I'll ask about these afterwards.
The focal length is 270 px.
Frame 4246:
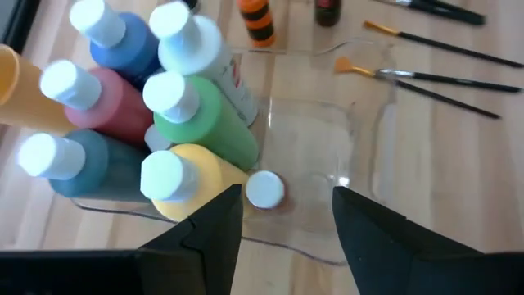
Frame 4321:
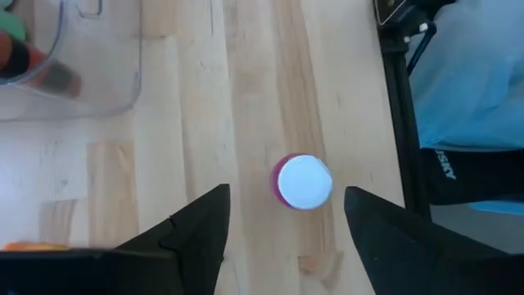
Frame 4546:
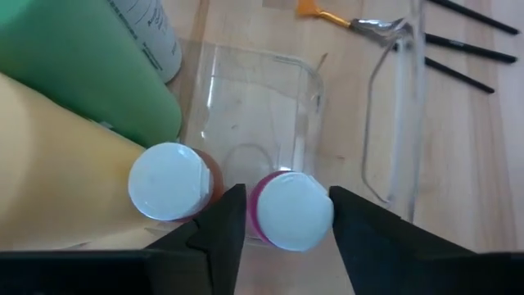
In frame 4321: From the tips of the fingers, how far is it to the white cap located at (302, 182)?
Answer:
1.0 inches.
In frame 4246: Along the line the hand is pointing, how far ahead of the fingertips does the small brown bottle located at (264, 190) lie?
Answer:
3.0 inches.
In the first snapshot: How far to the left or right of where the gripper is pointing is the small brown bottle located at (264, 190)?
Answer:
Left: 0.4 inches.
